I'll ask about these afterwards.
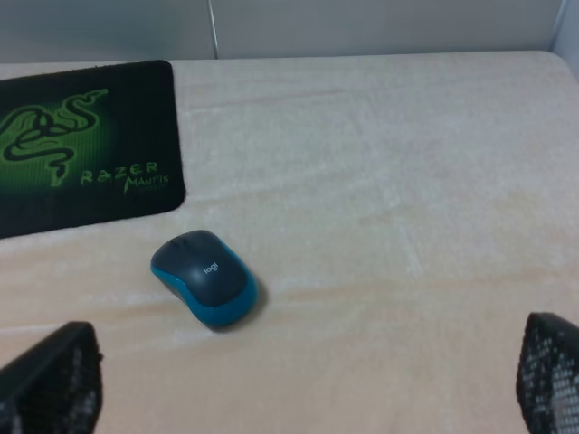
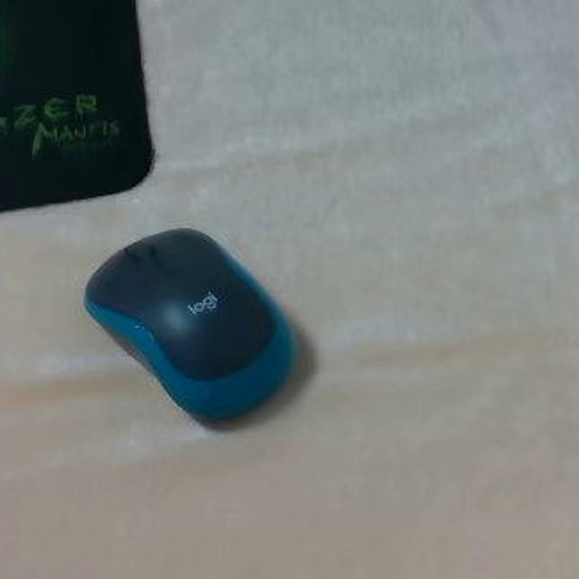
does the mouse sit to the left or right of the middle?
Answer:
left
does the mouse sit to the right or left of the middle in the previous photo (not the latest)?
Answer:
left
